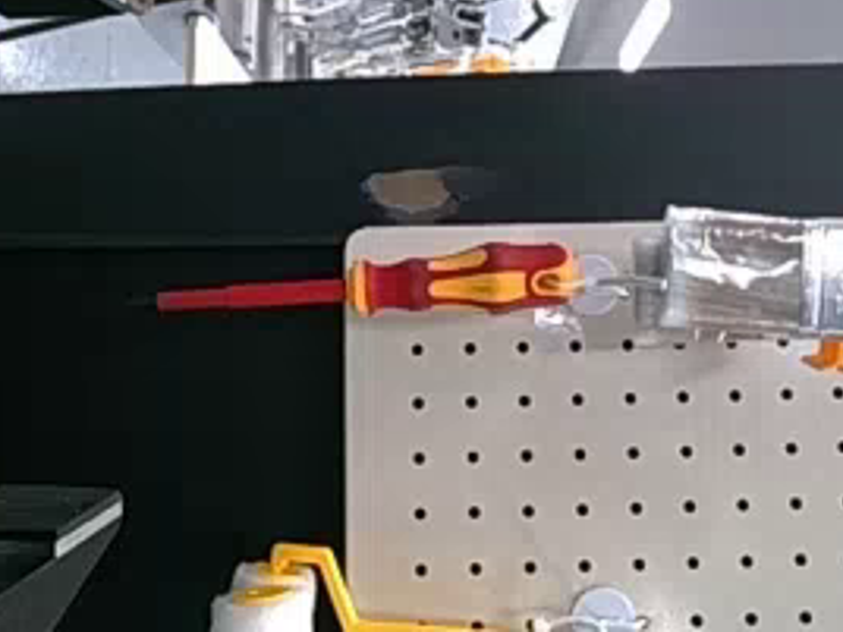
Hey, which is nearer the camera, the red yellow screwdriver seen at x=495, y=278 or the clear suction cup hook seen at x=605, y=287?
It looks like the red yellow screwdriver is nearer.
